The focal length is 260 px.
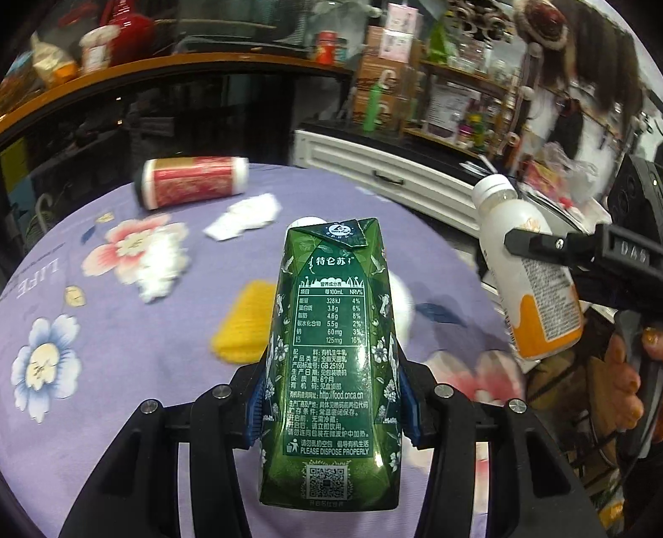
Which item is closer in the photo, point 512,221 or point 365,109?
point 512,221

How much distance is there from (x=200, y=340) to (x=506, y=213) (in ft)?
0.846

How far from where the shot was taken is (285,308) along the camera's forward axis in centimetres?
9.3

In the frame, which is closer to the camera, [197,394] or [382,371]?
[382,371]

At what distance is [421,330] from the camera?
235 millimetres

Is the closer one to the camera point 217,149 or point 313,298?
point 313,298

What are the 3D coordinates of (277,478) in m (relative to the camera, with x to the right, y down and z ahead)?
(-0.017, 0.063, 0.058)

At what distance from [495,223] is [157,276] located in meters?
0.299

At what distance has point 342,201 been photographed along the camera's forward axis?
415mm

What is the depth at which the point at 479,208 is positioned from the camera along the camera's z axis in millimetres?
171

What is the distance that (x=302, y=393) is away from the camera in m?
0.074

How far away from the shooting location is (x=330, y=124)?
874 millimetres

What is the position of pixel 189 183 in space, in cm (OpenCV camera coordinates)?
(-20.9, -12.7, 32.5)

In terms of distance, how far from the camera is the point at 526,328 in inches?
5.13

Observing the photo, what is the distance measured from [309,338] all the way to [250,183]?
0.415 meters

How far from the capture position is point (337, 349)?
82 mm

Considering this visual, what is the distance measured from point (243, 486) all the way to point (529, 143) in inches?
46.18

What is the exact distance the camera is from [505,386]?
0.189 meters

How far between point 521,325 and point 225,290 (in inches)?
10.05

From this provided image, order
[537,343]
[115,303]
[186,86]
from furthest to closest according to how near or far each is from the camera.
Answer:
[186,86] > [115,303] > [537,343]

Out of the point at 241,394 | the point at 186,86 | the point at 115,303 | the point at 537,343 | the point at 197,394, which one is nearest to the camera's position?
the point at 241,394

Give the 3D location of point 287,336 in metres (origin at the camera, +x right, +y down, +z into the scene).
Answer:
(-0.015, 0.023, 0.086)

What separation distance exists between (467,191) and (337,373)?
2.461ft
